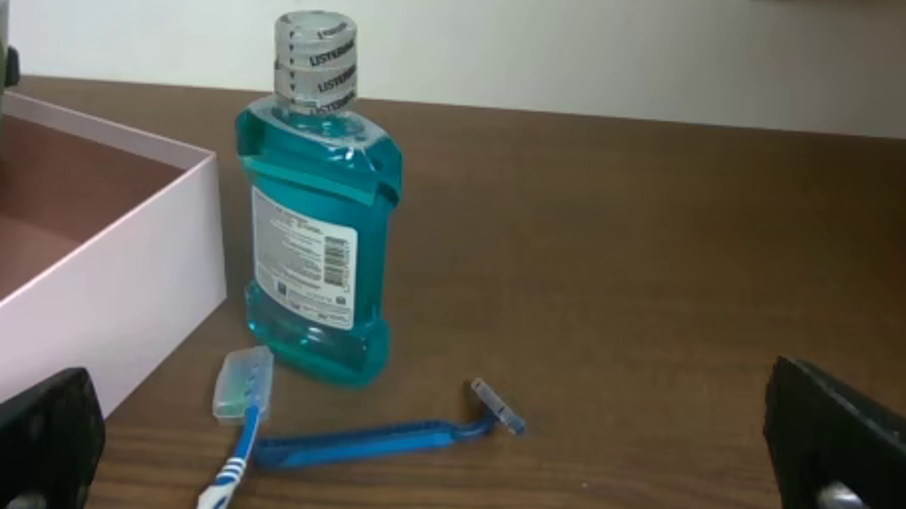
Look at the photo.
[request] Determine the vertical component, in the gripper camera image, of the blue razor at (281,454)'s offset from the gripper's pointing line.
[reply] Down: 5.9in.
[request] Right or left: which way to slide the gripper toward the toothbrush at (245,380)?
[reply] Left.
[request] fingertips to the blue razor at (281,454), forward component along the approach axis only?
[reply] Roughly 4.8in.
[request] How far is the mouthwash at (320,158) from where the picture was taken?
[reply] Roughly 10.0in.
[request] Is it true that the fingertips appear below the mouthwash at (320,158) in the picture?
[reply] Yes.
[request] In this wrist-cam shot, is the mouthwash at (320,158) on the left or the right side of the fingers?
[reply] Left.
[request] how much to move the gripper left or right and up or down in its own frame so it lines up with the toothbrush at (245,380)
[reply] Left: 3.1in; down: 5.7in.
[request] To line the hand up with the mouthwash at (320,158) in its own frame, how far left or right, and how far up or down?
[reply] Left: 1.4in; down: 1.2in.
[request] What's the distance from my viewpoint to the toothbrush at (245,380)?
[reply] Roughly 11.9in.
